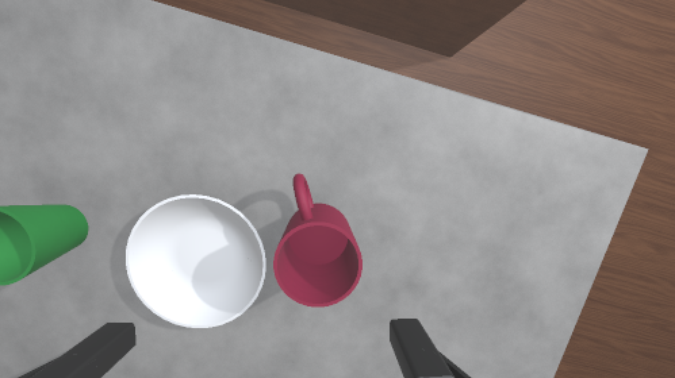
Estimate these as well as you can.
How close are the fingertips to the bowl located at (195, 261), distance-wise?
That's about 26.8 cm.
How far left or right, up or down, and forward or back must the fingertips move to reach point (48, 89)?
Go 25.3 cm to the left, 13.4 cm up and 23.5 cm forward.
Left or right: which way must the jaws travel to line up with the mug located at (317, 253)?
That's right.
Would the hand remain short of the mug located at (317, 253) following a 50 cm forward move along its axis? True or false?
false
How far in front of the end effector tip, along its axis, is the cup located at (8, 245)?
The cup located at (8, 245) is 19.9 cm ahead.
